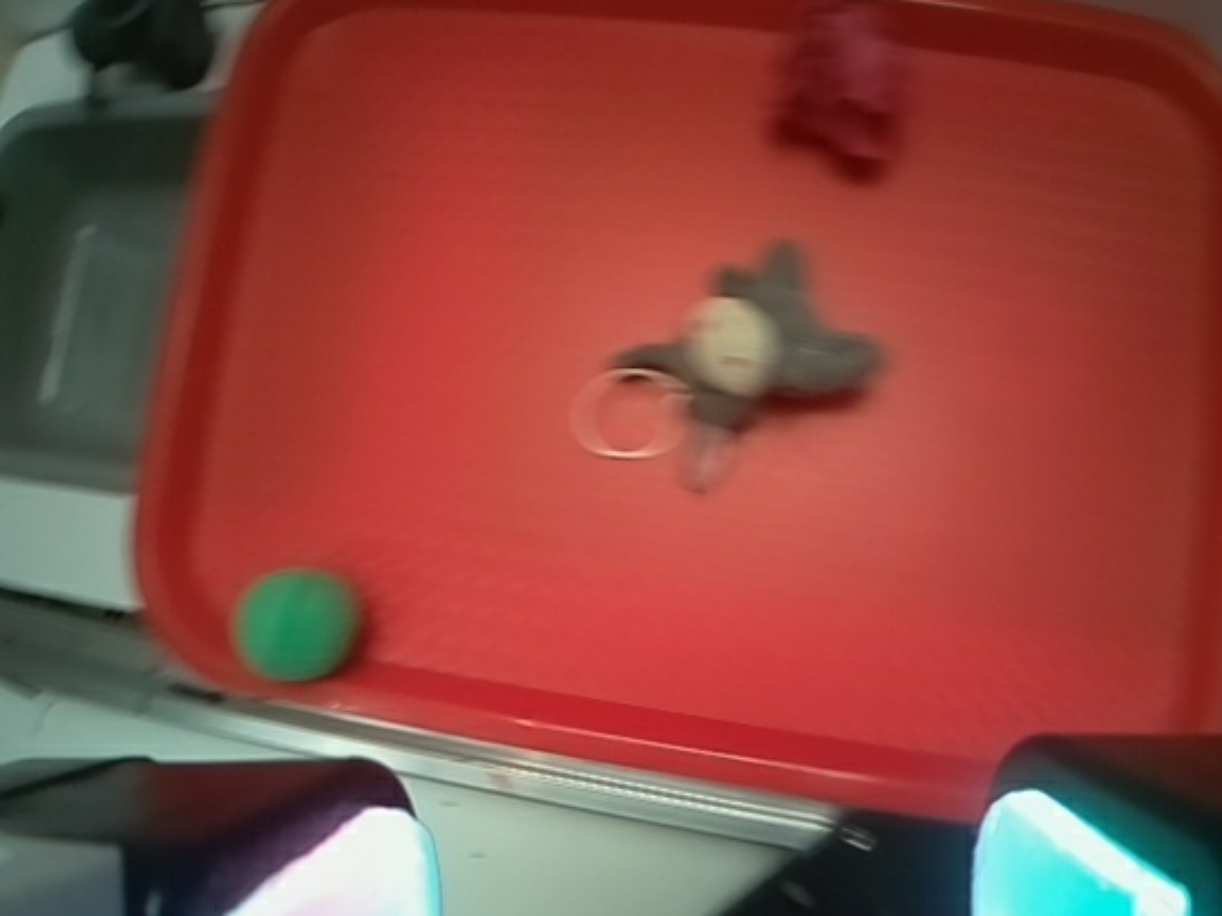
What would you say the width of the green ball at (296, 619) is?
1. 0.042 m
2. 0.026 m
1
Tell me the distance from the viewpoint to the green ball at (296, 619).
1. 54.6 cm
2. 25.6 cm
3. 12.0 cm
2
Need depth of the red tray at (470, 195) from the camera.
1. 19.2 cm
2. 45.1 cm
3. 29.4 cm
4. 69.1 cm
3
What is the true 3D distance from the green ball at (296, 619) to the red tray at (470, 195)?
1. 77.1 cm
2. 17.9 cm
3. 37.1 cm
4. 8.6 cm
2
